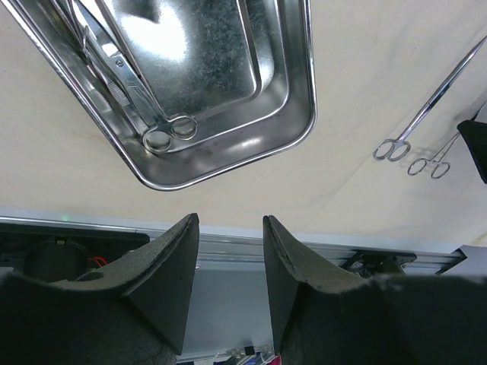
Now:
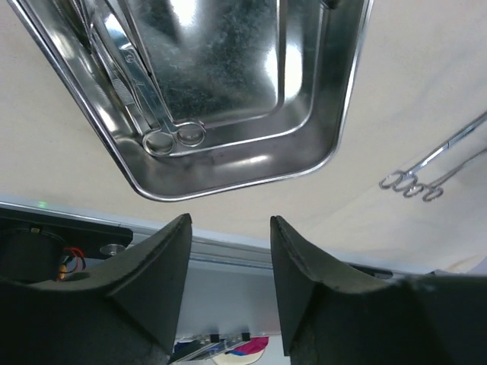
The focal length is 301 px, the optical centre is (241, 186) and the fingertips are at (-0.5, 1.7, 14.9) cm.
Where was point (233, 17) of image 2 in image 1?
[201, 13]
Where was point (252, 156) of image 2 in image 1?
[243, 140]
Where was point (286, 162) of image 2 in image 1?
[274, 139]
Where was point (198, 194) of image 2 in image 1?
[199, 179]
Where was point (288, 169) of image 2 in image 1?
[276, 144]
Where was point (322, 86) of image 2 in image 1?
[292, 64]
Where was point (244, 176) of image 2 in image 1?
[238, 157]
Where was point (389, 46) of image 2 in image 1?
[344, 18]
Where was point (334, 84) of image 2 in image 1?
[299, 60]
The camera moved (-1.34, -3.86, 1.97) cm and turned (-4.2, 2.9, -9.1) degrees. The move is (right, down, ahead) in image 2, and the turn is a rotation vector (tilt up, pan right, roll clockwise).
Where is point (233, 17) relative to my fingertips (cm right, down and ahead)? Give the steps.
In image 1: (201, 13)
Lens distortion: small
Corrected for the turn = (201, 13) rotated by (4.2, -2.9, 9.1) degrees = (214, -24)
Shift in y = -24 - 17 = -41 px
Pixels from centre = -24 - 186 = -210 px
Depth = (focal length * move down - pixels from centre * move ahead) / shift = (301 * (-3.86) - (-210) * 1.97) / (-41) = (-1161.86 - (-413.7)) / (-41) = -748.16 / (-41) = 18.2 cm
Right of the camera = (x - centre x) * depth / focal length = (233 - 241) * 18.2 / 301 = -0.5 cm
Down from the camera = (y - centre y) * depth / focal length = (17 - 186) * 18.2 / 301 = -10.2 cm
Offset = (right, down, depth) - fingertips = (-0.5, -10.2, 18.2) - (-0.5, 1.7, 14.9) = (0.0, -11.9, 3.3) cm
If I closed now, would that point be between the fingertips? no
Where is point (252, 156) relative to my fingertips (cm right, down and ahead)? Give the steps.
In image 1: (243, 140)
Lens distortion: small
Corrected for the turn = (243, 140) rotated by (4.2, -2.9, 9.1) degrees = (237, 117)
Shift in y = 117 - 156 = -39 px
Pixels from centre = 117 - 186 = -69 px
Depth = (focal length * move down - pixels from centre * move ahead) / shift = (301 * (-3.86) - (-69) * 1.97) / (-39) = (-1161.86 - (-135.93)) / (-39) = -1025.93 / (-39) = 26.3 cm
Right of the camera = (x - centre x) * depth / focal length = (252 - 241) * 26.3 / 301 = 1.0 cm
Down from the camera = (y - centre y) * depth / focal length = (156 - 186) * 26.3 / 301 = -2.6 cm
Offset = (right, down, depth) - fingertips = (1.0, -2.6, 26.3) - (-0.5, 1.7, 14.9) = (1.5, -4.3, 11.4) cm
If I closed now, would that point be between the fingertips? no
